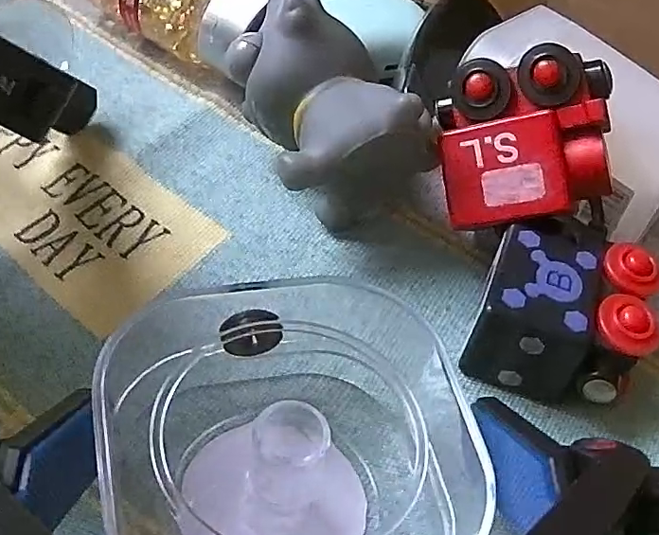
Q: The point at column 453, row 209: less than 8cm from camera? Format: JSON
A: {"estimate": false}
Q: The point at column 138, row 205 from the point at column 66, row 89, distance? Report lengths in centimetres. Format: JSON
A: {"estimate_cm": 5.6}
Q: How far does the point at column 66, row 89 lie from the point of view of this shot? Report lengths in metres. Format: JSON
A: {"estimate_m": 0.161}
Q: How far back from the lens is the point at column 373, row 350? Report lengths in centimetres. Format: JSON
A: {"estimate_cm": 17.2}
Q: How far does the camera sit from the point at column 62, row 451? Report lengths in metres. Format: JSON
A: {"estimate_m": 0.104}
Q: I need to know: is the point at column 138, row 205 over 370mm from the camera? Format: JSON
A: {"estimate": false}
